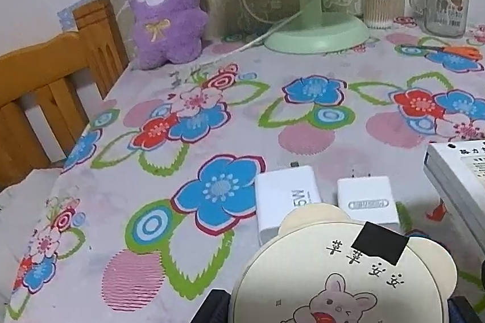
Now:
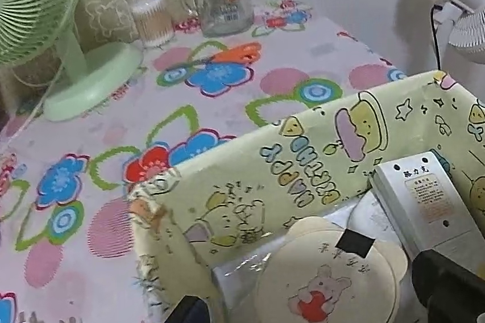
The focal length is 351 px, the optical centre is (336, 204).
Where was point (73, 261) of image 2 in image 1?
[351, 142]
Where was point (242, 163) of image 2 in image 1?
out of view
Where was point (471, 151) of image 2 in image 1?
out of view
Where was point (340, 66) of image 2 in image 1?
out of view
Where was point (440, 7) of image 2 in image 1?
out of view
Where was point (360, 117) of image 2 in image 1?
out of view
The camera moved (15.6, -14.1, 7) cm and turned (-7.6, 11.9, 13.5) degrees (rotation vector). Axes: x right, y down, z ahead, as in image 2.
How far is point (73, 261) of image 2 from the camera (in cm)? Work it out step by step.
In image 1: (351, 142)
Lens distortion: too large to triangulate
Depth ≈ 23.6 cm
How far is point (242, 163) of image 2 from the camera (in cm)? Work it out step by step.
In image 1: out of view, so can't triangulate
Depth ≈ 17.2 cm
